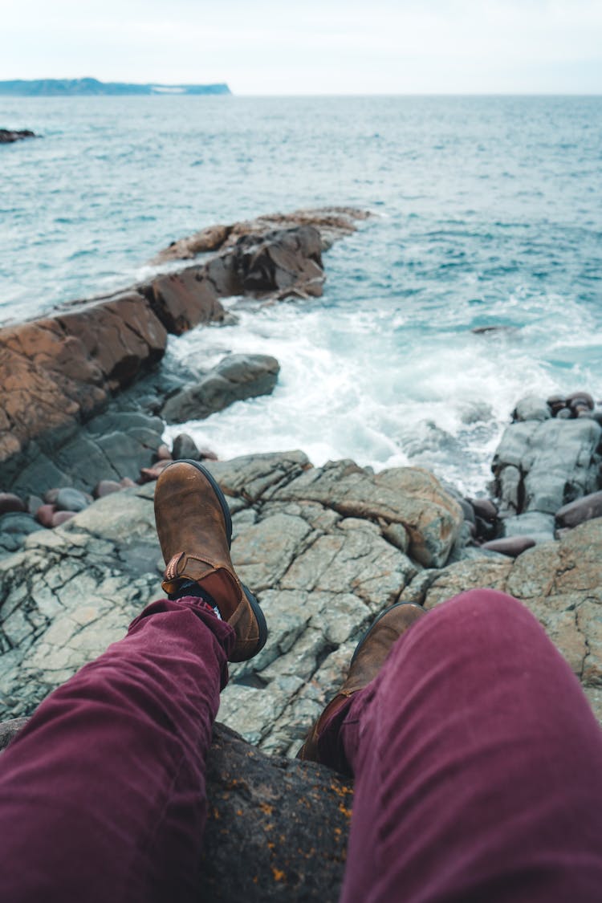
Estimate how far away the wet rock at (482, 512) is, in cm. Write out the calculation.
Edges: (469, 499), (497, 519)
True span ≈ 36.6 cm
Apparent span = √((497 - 469)² + (519 - 499)²) = 34 px
Focal length ≈ 560 px
Distance = focal length × true span / apparent span = 560 × 36.6 / 34 = 602.8 cm
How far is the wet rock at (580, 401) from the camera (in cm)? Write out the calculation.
Edges: (566, 402), (594, 402)
True span ≈ 39.3 cm
Apparent span = 594 - 566 = 28 px
Distance = focal length × true span / apparent span = 560 × 39.3 / 28 = 786.0 cm
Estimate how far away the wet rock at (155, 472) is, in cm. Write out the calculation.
Edges: (139, 477), (172, 463)
True span ≈ 38.1 cm
Apparent span = √((172 - 139)² + (477 - 463)²) = 36 px
Distance = focal length × true span / apparent span = 560 × 38.1 / 36 = 592.7 cm
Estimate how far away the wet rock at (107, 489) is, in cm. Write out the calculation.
Edges: (92, 495), (122, 485)
True span ≈ 33.2 cm
Apparent span = √((122 - 92)² + (495 - 485)²) = 32 px
Distance = focal length × true span / apparent span = 560 × 33.2 / 32 = 581.0 cm
